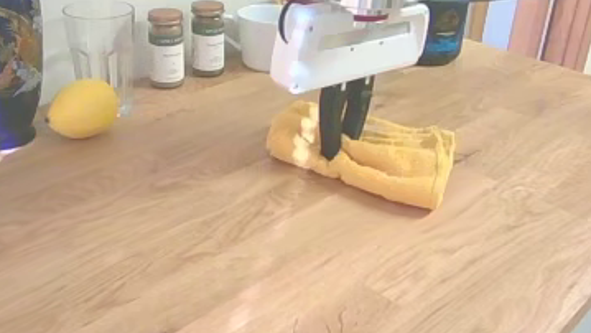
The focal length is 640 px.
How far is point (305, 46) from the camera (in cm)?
59.8
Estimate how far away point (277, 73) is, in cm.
61.8
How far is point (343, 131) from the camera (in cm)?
69.3
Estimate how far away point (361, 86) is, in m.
0.69
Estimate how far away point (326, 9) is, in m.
0.62
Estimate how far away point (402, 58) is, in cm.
70.6
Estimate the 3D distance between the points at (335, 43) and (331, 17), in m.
0.03
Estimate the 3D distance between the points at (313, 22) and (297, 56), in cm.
3.5
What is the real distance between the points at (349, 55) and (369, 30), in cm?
3.6
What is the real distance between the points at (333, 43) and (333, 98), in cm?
6.9
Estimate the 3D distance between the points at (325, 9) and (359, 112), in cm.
13.8
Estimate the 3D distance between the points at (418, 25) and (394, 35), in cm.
3.8
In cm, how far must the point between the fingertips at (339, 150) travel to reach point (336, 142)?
2.8
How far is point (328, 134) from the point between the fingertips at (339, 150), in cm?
3.1
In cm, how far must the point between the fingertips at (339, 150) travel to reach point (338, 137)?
3.3
